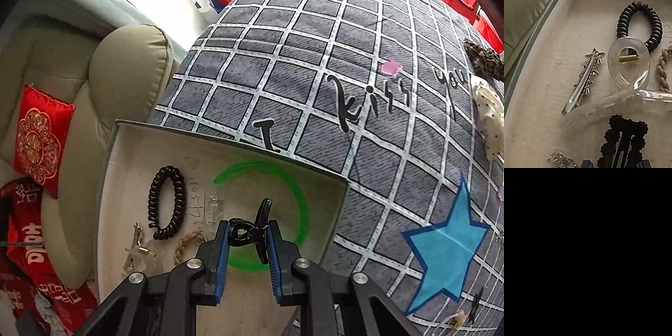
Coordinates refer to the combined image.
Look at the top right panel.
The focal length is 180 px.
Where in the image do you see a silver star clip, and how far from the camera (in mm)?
(585, 76), 150 mm

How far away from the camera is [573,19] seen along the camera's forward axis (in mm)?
184

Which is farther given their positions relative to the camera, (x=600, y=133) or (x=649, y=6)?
(x=649, y=6)

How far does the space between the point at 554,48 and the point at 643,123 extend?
10.7 cm

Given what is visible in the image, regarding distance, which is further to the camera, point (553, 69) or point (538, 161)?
point (553, 69)

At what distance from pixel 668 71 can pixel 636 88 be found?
0.044m

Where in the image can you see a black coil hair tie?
(639, 25)

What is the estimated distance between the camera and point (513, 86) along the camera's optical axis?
13.3 centimetres

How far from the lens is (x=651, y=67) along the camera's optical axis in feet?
0.478

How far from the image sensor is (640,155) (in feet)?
0.380

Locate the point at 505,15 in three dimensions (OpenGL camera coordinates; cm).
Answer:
(-18.1, 15.5, -34.7)

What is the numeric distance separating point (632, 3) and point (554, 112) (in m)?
0.127

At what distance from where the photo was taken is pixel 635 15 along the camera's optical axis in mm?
170

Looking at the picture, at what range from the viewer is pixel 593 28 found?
0.174 metres

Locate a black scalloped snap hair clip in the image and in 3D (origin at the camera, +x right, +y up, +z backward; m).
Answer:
[619, 165], at (0.021, -0.056, -0.115)

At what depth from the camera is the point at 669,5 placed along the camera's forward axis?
17.1 centimetres

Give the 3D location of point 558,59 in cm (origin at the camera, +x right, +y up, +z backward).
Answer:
(-2.7, 2.3, -16.7)

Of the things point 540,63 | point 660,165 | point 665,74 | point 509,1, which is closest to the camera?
point 660,165

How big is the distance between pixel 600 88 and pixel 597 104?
22 millimetres

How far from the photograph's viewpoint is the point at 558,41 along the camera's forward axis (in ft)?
0.574
